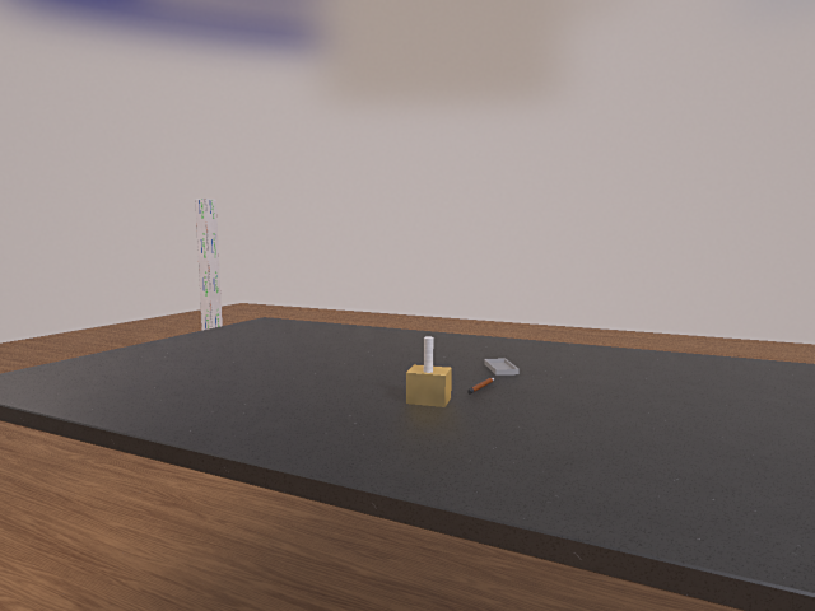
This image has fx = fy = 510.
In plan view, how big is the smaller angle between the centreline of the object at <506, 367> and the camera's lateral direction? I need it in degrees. 84°
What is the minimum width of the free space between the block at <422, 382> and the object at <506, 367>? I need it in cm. 18.0 centimeters
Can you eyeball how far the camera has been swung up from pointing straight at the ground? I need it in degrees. 82°
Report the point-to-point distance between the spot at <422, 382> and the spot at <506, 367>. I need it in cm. 30.3 centimeters
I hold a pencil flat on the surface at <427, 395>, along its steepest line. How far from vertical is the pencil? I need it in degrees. 0°
